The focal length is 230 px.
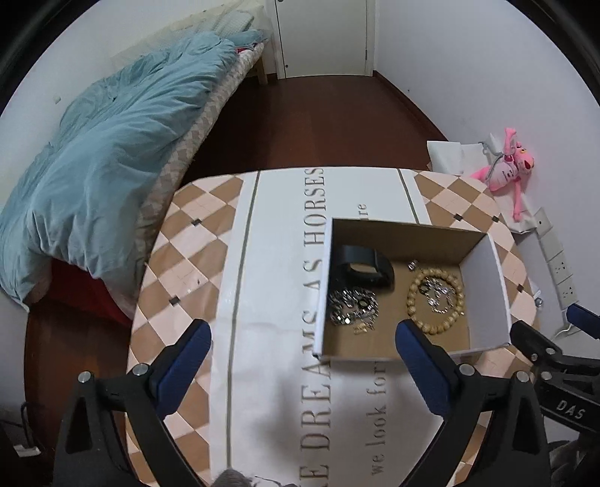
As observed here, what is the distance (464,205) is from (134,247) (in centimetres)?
53.3

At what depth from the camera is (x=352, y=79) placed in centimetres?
164.8

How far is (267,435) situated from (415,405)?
0.149 m

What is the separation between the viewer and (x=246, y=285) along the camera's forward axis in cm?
25.5

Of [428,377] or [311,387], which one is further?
[311,387]

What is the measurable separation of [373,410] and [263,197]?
0.299m

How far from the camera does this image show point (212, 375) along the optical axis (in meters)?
0.205

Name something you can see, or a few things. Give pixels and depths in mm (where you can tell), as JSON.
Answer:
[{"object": "wooden bead bracelet", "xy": [435, 300]}, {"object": "open cardboard box", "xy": [488, 296], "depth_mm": 176}, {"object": "table", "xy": [195, 262], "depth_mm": 274}, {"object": "black band", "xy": [362, 264]}, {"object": "blue duvet", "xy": [105, 150]}]

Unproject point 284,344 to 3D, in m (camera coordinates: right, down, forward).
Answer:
(-0.017, 0.090, 0.219)

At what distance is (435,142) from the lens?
747 millimetres

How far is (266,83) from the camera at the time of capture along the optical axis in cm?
168.0

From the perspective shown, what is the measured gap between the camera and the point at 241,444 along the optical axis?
166 millimetres

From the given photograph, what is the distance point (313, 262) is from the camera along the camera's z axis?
26.2 cm

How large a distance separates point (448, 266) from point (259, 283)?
8.97 inches

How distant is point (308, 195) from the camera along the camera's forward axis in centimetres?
31.4

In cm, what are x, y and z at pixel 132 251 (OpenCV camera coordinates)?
(-26.8, -0.5, 29.5)

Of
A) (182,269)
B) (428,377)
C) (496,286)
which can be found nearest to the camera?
(428,377)

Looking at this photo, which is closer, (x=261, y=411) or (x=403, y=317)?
(x=261, y=411)
